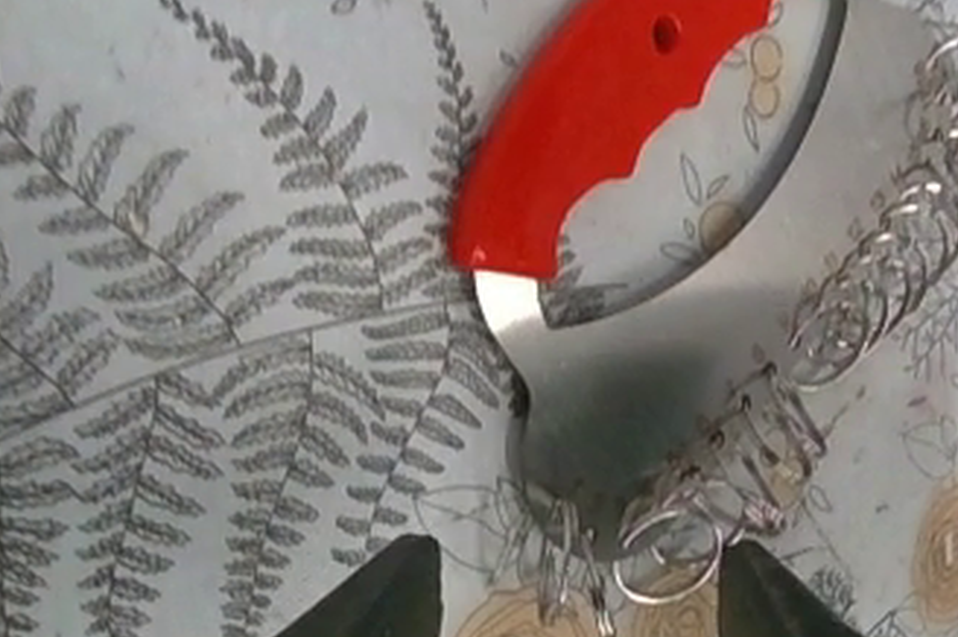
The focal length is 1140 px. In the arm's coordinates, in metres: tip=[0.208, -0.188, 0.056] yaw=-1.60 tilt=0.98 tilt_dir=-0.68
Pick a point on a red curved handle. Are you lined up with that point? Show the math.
Red curved handle: at (635, 51)
Going straight down, the gripper lands at: (379, 497)
Gap right in the image ~ 0.049 m
Gap up in the image ~ 0.073 m
Image right, in the arm's axes = (cos(yaw), sin(yaw)) = (cos(-1.60), sin(-1.60)) = (-0.029, -1.000)
Image up, in the arm's axes = (-sin(yaw), cos(yaw)) = (1.000, -0.029)
Move = gap right * image right + gap up * image up = 0.049 * (-0.029, -1.000) + 0.073 * (1.000, -0.029) = (0.072, -0.051) m
New position = tip + move = (0.208, -0.188) + (0.072, -0.051) = (0.280, -0.239) m
Length of the move = sqrt(0.072**2 + (-0.051)**2) = 0.088 m
Lined up (within 0.02 m)? 0.088 >= 0.02, so no
